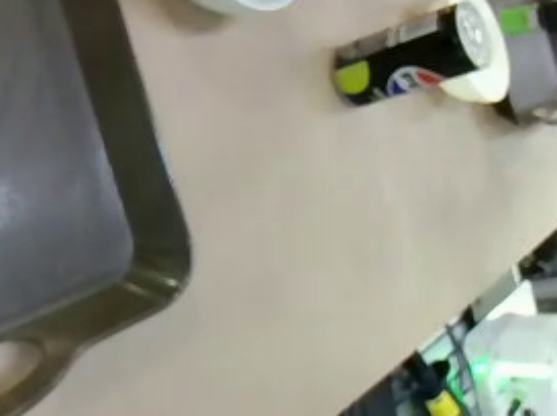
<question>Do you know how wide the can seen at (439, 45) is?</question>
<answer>1.8 in</answer>
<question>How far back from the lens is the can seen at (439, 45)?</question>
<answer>19.0 in</answer>
